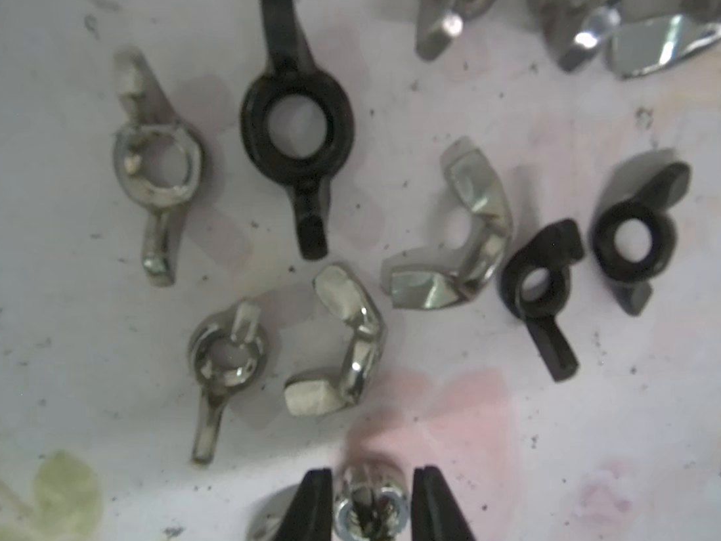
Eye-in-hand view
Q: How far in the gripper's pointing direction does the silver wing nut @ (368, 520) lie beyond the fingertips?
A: Approximately 0.6 cm.
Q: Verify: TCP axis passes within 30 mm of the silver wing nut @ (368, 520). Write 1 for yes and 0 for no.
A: 1
